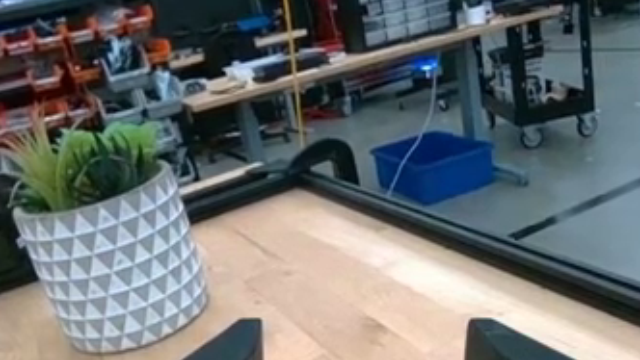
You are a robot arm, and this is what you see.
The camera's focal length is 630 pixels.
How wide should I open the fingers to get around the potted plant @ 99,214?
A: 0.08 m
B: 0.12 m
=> B: 0.12 m
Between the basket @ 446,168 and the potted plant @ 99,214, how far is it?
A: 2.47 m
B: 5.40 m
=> A: 2.47 m
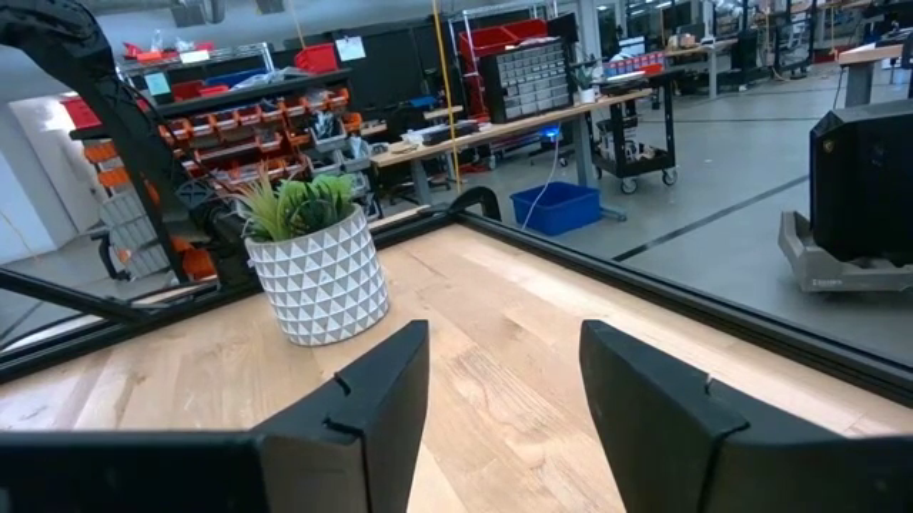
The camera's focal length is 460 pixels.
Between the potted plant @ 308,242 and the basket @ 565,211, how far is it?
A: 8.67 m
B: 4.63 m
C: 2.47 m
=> C: 2.47 m
